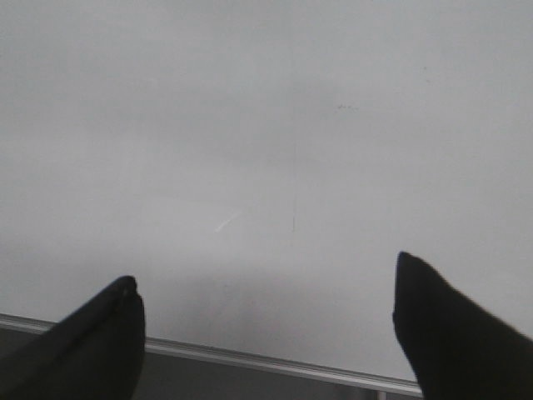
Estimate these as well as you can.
By how much, and which way, is the whiteboard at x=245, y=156 off to the side of the gripper? I need it in inches.
0.6 inches to the left

If the end effector travels 18 inches straight along where it's pointed, does it stop short of the whiteboard?
(a) Yes
(b) No
b

